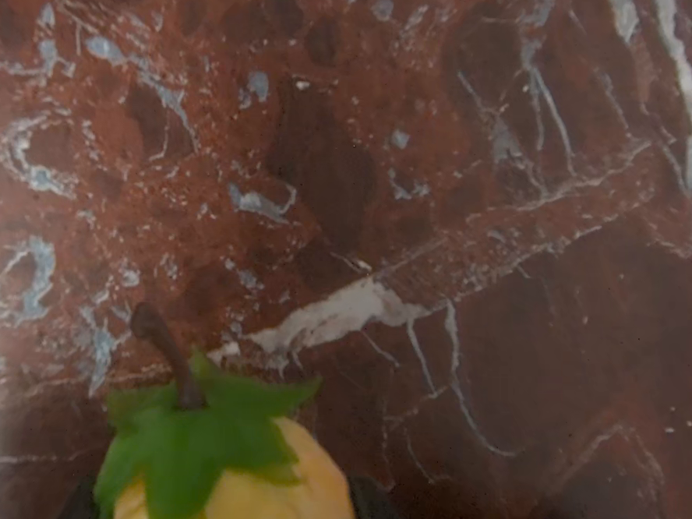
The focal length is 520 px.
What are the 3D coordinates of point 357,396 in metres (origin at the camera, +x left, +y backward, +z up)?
(-0.001, -0.137, -0.031)

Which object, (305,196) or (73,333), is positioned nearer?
(73,333)

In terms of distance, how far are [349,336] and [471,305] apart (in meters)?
0.035

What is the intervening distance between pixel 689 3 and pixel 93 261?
178 mm

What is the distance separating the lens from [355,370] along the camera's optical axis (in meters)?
0.136

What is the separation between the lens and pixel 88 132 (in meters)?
0.101

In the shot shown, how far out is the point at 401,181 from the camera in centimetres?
13.6

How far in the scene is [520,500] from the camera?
162mm

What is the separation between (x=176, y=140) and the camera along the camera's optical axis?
11.0 cm

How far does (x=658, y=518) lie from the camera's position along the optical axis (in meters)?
0.184

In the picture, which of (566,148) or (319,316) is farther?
(566,148)

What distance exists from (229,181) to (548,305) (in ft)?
0.306

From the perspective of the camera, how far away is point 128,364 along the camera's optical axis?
0.362 feet

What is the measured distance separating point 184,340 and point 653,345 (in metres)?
0.135

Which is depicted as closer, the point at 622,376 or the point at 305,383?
the point at 305,383

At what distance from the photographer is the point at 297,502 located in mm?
82

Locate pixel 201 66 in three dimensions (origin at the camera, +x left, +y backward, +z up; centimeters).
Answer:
(3.2, -11.1, 4.0)

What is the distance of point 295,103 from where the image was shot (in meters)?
0.122

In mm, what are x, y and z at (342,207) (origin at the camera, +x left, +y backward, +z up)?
(2, -130, 12)

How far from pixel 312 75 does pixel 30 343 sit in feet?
0.277

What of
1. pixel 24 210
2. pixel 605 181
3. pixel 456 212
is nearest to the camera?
pixel 24 210

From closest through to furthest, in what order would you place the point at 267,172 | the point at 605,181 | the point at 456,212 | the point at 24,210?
the point at 24,210
the point at 267,172
the point at 456,212
the point at 605,181
